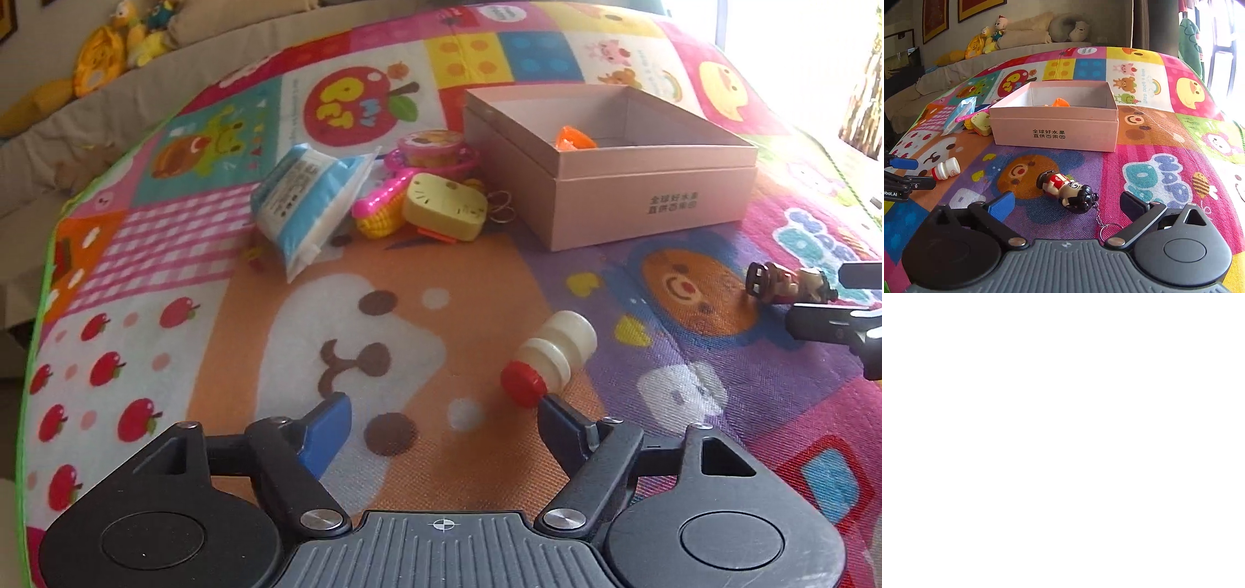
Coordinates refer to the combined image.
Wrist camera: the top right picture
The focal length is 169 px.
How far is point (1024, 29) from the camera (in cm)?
108.1
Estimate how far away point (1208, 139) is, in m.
0.285
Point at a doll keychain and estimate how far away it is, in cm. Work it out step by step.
Pixel: (1068, 191)
Edges: (1072, 212), (1091, 189)
Apparent size = √((1091 − 1072)² + (212 − 189)²) = 30 px
Actual size ≈ 2.8 cm
Depth = focal length × actual size / apparent size = 169 × 2.8 / 30 = 15.8 cm
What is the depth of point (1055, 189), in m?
0.164
